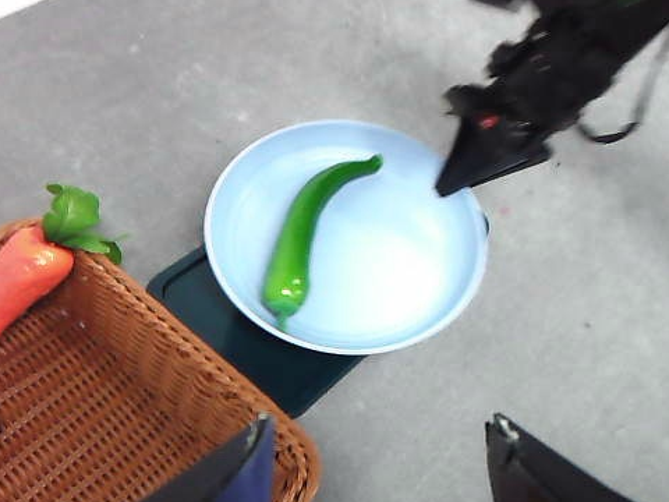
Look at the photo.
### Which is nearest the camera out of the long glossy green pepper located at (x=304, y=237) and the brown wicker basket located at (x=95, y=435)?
brown wicker basket

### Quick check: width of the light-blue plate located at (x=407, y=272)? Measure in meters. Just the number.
0.219

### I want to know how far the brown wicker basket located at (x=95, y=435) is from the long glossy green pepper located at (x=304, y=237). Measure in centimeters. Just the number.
20.3

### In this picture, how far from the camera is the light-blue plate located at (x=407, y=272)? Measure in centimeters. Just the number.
52.3

